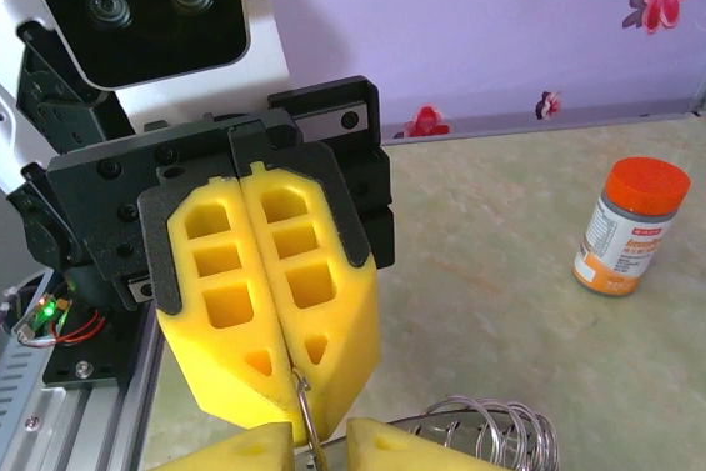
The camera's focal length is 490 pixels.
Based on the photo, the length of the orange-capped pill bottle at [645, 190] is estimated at 113 mm.
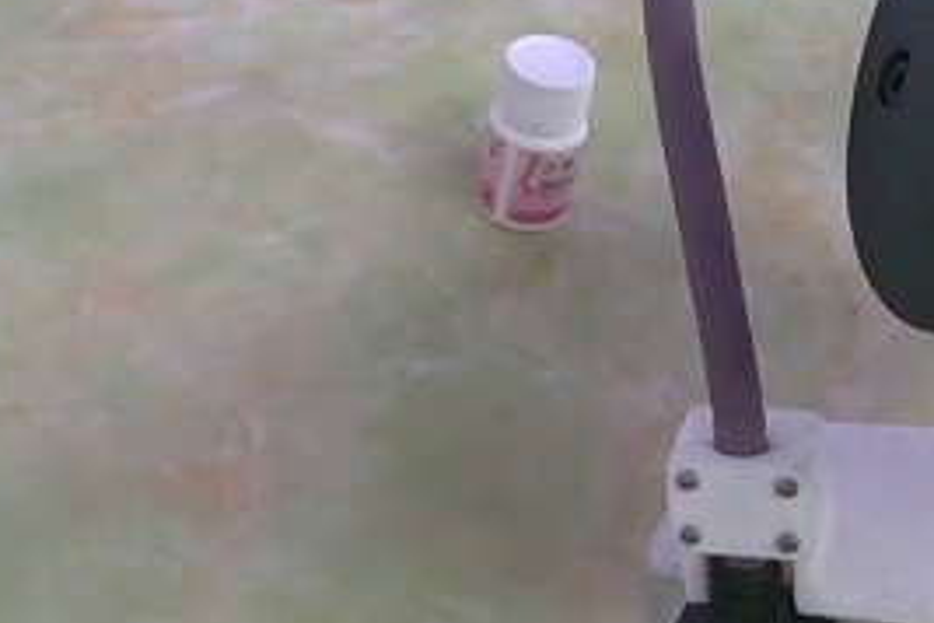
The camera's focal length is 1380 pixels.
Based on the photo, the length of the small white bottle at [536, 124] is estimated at 55 mm.
